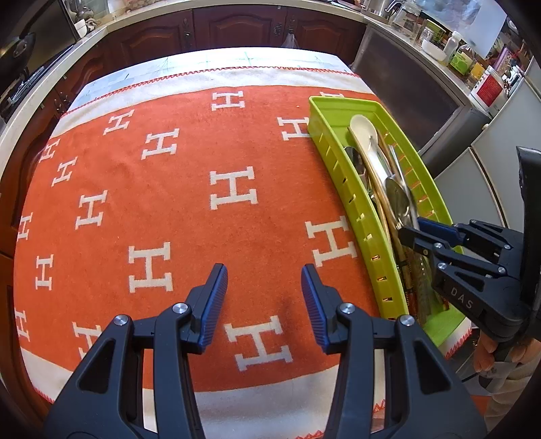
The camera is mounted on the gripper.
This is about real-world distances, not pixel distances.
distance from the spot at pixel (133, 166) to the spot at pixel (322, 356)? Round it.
About 28 centimetres, straight-line.

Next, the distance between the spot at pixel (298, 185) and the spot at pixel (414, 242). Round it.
Just about 13 centimetres.

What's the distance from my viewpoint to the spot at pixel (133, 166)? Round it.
21 centimetres.

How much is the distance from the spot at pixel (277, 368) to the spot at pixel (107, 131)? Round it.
Around 36 centimetres.

